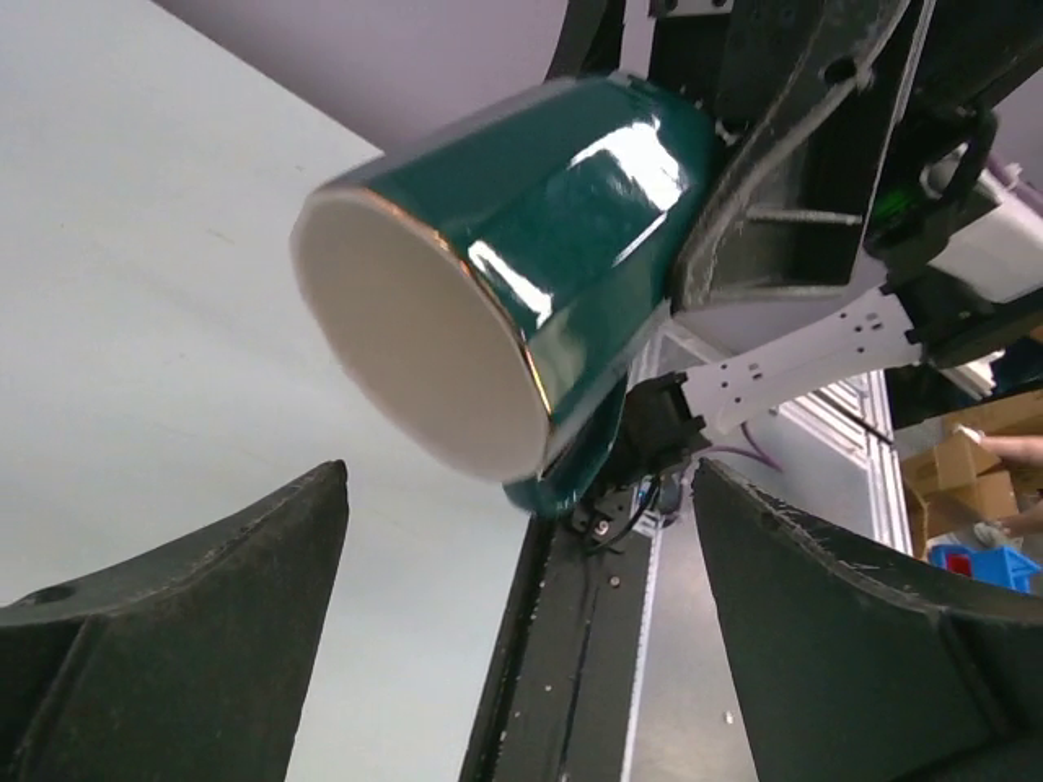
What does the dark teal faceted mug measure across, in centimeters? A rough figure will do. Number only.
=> 8
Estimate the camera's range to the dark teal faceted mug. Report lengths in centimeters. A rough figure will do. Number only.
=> 12
